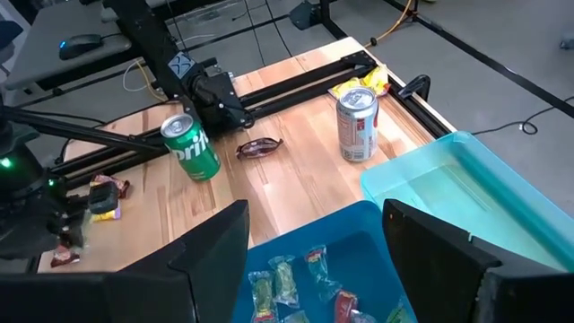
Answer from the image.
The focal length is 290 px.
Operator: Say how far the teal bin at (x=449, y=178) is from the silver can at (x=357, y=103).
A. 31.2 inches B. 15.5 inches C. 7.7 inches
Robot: C
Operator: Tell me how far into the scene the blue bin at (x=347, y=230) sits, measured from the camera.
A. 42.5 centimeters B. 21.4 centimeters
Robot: A
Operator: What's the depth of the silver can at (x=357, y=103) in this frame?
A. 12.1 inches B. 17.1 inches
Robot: B
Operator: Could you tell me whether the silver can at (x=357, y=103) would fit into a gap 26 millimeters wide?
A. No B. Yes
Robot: A
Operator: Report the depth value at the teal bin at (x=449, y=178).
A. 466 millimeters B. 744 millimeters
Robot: A
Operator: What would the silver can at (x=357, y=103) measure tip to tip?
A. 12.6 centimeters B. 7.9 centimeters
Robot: A
